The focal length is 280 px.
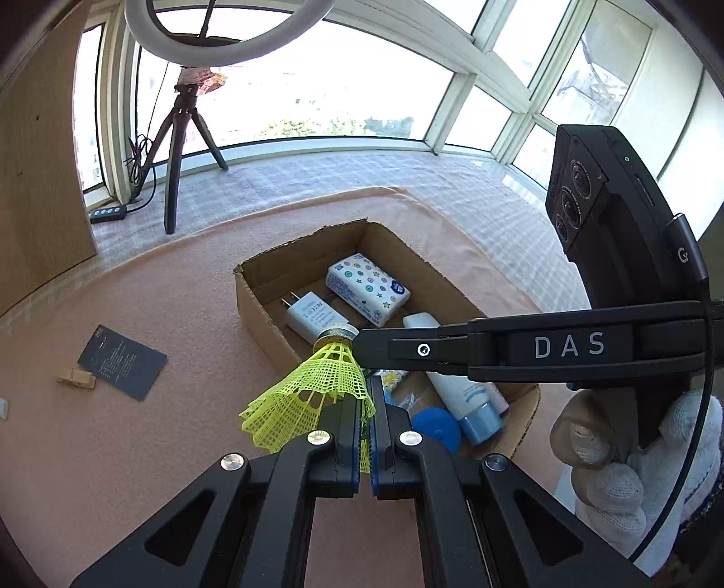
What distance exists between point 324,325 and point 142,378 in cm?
17.4

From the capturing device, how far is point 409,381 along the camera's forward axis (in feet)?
0.84

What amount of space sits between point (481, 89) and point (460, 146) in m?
0.30

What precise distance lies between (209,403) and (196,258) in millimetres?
171

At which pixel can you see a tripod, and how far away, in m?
(181, 136), 0.245 m

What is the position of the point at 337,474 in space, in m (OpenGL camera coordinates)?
(-0.007, -0.046, -0.067)

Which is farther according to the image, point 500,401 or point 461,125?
point 461,125

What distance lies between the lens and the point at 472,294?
0.38m

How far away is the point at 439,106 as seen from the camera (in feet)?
2.35

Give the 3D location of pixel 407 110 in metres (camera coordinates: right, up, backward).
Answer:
(0.132, 0.588, -0.668)

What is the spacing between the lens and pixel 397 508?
0.18 m

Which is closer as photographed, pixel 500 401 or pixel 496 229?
pixel 500 401

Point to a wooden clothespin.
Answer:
(75, 379)

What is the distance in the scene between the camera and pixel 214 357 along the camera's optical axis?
0.22m

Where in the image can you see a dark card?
(122, 362)

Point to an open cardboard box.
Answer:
(254, 290)

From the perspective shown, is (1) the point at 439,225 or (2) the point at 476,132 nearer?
(1) the point at 439,225

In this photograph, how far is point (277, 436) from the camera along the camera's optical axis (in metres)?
0.12

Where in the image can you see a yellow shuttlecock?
(317, 389)

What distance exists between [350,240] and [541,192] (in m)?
1.43

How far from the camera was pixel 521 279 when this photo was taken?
471 millimetres

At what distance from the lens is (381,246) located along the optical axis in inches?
12.16
